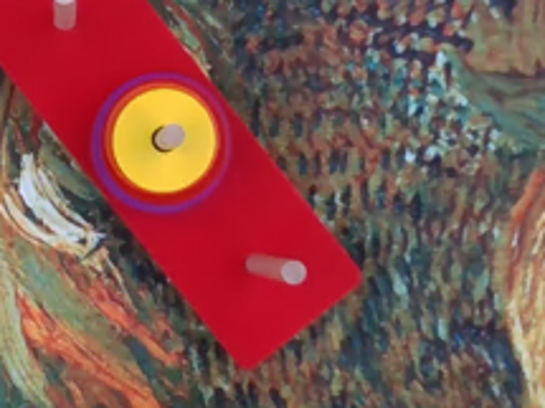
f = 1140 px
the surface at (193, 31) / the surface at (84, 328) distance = 125 mm
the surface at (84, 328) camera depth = 446 mm
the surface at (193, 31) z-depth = 451 mm
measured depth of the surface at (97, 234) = 446 mm
